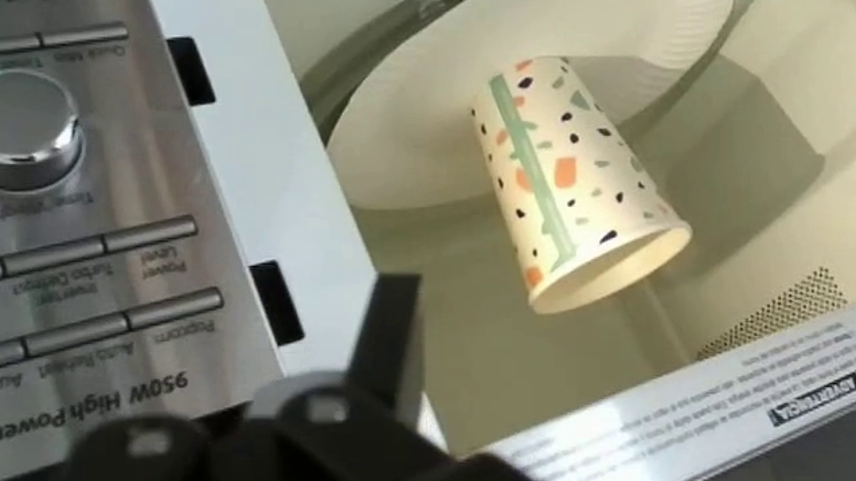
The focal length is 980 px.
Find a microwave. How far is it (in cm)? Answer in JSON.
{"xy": [12, 129], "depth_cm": 24.0}
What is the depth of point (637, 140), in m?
0.679
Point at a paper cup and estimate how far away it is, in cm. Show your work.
Pixel: (573, 169)
Endpoints: (510, 67), (621, 288)
Apparent size = √((621 − 510)² + (288 − 67)²) = 247 px
Real size ≈ 12.5 cm
Distance from the camera = focal length × real size ÷ apparent size = 980 × 12.5 ÷ 247 = 49.6 cm
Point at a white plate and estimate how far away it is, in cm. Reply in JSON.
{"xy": [411, 101], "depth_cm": 48.4}
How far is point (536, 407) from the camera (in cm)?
62.4
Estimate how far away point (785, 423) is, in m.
0.334
